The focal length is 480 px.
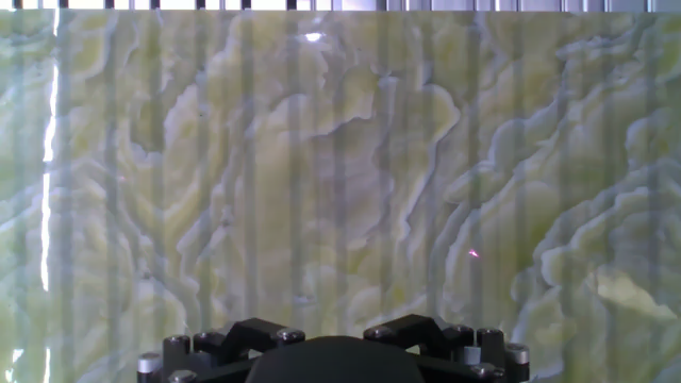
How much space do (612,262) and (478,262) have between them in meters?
0.12

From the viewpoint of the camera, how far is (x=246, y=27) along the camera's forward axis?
418 millimetres

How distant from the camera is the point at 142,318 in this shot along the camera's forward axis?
1.364 ft

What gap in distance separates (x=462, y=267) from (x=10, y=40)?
438 mm

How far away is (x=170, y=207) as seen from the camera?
1.366 feet

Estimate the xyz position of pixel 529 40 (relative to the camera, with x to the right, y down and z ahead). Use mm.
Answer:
(163, -128, 423)

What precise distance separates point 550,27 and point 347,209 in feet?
0.78

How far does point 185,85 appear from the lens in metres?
0.42

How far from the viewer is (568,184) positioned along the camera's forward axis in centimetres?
42.3

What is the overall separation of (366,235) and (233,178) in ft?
0.41

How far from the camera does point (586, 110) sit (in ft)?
1.39

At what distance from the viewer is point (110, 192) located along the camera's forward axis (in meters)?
0.41

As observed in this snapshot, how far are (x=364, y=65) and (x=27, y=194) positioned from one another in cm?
31.1

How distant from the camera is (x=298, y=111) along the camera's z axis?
16.47 inches

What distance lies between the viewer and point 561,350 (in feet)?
1.39

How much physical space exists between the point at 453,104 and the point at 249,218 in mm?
204

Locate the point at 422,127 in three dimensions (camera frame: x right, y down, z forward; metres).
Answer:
(0.069, -0.053, 0.420)

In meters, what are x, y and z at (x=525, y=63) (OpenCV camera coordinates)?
(0.159, -0.109, 0.423)
